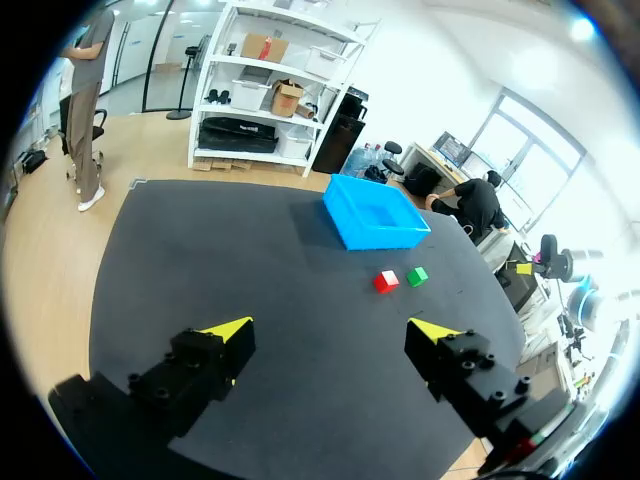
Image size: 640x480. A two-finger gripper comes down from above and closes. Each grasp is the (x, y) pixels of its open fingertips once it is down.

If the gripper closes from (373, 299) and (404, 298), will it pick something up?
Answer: No

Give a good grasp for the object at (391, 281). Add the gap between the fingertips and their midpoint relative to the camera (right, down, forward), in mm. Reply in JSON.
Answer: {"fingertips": [[375, 268], [392, 299]], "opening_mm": 70, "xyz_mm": [100, 73, 377]}

